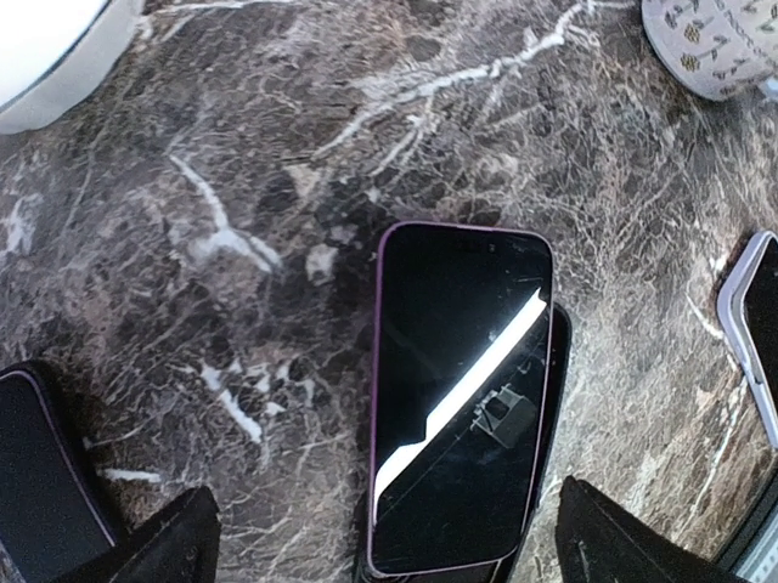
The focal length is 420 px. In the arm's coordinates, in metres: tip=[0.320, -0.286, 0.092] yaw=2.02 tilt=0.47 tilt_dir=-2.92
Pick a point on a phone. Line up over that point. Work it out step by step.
Phone: pixel (463, 315)
Spot straight below the gripper: (371, 446)
Error right in the image ≈ 0.035 m
Error up in the image ≈ 0.047 m
Image right, in the arm's axes = (cos(yaw), sin(yaw)) = (cos(2.02), sin(2.02)) = (-0.434, 0.901)
Image up, in the arm's axes = (-sin(yaw), cos(yaw)) = (-0.901, -0.434)
Move = error right * image right + error up * image up = 0.035 * (-0.434, 0.901) + 0.047 * (-0.901, -0.434) = (-0.058, 0.011) m
New position = tip + move = (0.320, -0.286) + (-0.058, 0.011) = (0.262, -0.275) m
Length of the move = sqrt((-0.058)^2 + 0.011^2) = 0.059 m
Lined up to begin with (within 0.02 m)? 0.059 >= 0.02, so no
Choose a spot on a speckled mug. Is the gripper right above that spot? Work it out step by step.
Speckled mug: pixel (706, 60)
Spot straight below the gripper: (371, 446)
Error right in the image ≈ 0.186 m
Error up in the image ≈ 0.180 m
Image right, in the arm's axes = (cos(yaw), sin(yaw)) = (cos(2.02), sin(2.02)) = (-0.434, 0.901)
Image up, in the arm's axes = (-sin(yaw), cos(yaw)) = (-0.901, -0.434)
Move = error right * image right + error up * image up = 0.186 * (-0.434, 0.901) + 0.180 * (-0.901, -0.434) = (-0.243, 0.089) m
New position = tip + move = (0.320, -0.286) + (-0.243, 0.089) = (0.077, -0.197) m
Length of the move = sqrt((-0.243)^2 + 0.089^2) = 0.259 m
Lined up (within 0.02 m)? 0.259 >= 0.02, so no
